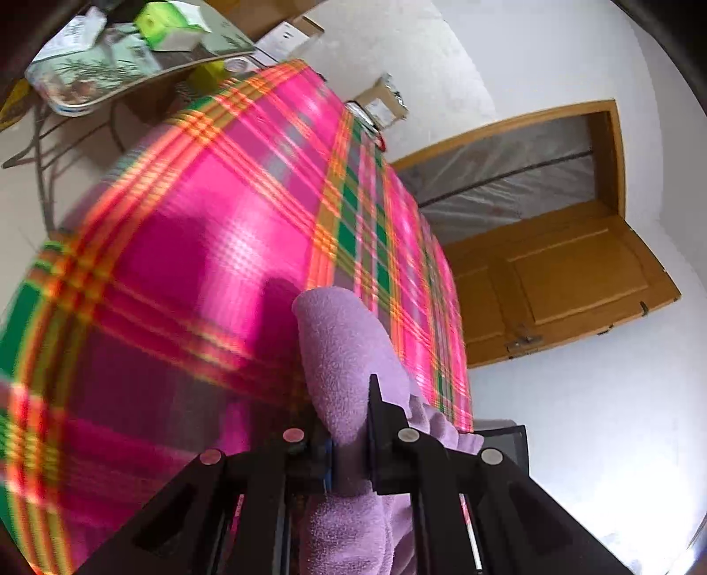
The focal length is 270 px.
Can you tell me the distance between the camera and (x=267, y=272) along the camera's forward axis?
16.8 cm

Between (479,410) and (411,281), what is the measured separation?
1.208 metres

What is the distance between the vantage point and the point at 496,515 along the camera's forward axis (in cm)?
4.3

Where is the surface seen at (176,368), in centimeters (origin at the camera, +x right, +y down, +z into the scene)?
(-7.7, 2.6, 10.2)

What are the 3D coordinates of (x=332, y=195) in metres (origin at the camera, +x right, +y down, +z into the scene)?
(-0.019, -0.124, 0.275)

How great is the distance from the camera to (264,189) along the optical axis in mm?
183

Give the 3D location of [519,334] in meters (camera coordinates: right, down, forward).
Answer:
(0.824, 0.117, 1.138)

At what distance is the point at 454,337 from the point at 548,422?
96.8 centimetres

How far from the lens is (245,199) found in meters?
0.164

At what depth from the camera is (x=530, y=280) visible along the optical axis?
1.288 metres

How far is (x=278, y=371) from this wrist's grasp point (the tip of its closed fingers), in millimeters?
48

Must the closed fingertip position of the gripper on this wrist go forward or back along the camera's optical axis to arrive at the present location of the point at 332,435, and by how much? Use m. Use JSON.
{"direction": "back", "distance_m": 0.044}

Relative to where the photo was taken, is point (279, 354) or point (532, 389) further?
point (532, 389)

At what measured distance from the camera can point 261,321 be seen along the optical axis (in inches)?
6.05

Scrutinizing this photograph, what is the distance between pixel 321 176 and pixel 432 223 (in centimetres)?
176.6

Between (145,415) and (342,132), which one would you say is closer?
(145,415)

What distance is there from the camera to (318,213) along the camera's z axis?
9.51 inches

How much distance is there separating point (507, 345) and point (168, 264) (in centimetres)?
135.3

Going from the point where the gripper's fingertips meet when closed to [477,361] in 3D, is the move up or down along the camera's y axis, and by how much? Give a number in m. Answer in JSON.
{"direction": "down", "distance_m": 0.210}

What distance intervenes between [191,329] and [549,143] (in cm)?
200.4

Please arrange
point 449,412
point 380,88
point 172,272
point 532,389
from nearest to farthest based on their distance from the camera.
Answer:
point 172,272 < point 449,412 < point 380,88 < point 532,389

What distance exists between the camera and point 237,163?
0.540 ft

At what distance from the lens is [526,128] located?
110.9 centimetres

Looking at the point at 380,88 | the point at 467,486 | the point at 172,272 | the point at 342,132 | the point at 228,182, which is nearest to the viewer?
the point at 467,486

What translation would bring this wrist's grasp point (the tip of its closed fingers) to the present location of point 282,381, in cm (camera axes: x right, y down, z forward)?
(-4.0, 0.7, 2.4)

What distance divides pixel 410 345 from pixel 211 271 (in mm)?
269

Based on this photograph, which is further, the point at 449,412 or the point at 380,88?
the point at 380,88
